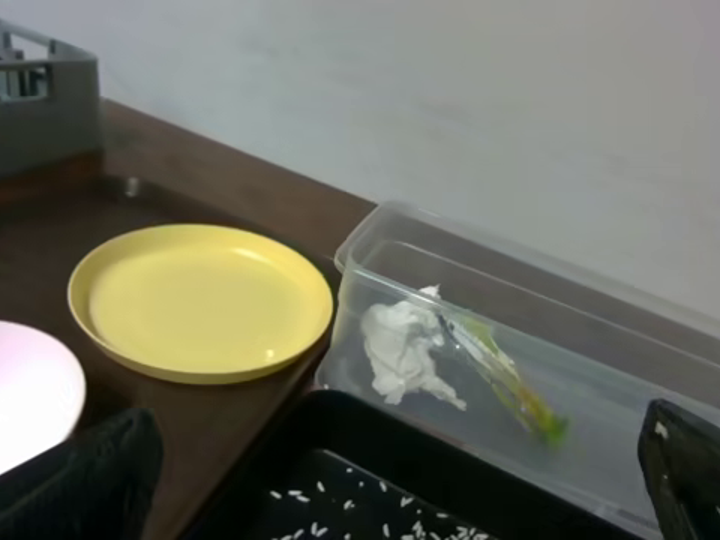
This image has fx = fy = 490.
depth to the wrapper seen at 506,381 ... 11.4 inches.
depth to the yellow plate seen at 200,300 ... 15.0 inches.
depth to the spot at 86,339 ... 12.8 inches.
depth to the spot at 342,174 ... 25.4 inches.
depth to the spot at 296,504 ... 10.3 inches.
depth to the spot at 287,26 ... 23.5 inches.
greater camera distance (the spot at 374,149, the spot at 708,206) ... The spot at 374,149.
